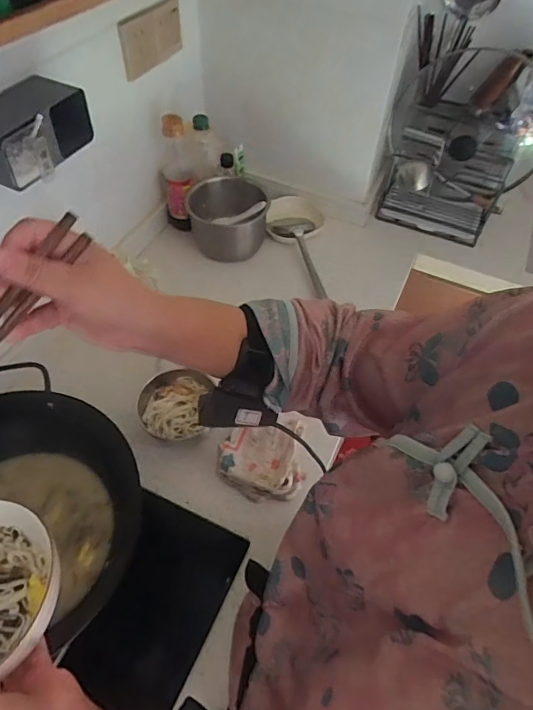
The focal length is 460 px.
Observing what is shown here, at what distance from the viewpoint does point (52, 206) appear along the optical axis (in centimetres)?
77.8

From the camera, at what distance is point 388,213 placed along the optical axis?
1.14 meters

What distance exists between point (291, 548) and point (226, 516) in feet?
0.96

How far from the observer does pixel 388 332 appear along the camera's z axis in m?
0.38

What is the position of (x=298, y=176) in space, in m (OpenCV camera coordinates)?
(0.080, -0.443, 1.155)

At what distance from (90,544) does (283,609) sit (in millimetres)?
275

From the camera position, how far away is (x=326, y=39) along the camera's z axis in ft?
3.02

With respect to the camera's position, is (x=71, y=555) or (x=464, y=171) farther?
(x=464, y=171)

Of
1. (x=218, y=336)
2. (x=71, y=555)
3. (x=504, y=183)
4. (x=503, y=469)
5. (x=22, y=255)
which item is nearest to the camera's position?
(x=503, y=469)

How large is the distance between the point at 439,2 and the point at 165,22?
0.52m

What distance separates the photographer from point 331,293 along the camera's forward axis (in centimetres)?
115.2

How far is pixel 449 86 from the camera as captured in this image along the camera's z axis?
3.242ft

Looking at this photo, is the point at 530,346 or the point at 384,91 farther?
the point at 384,91

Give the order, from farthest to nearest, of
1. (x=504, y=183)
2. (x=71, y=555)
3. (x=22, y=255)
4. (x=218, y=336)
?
(x=504, y=183)
(x=71, y=555)
(x=218, y=336)
(x=22, y=255)

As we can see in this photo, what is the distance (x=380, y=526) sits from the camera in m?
0.30

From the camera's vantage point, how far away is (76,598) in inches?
20.88

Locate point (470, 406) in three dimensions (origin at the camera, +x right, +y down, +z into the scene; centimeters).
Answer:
(12.3, 3.1, 28.0)

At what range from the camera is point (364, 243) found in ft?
3.75

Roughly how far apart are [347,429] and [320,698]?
22.3 centimetres

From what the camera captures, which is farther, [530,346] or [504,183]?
[504,183]

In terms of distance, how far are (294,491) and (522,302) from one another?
49.5cm

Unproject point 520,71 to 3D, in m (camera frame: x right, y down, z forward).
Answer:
(0.493, -0.550, 0.902)

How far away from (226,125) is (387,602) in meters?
1.20
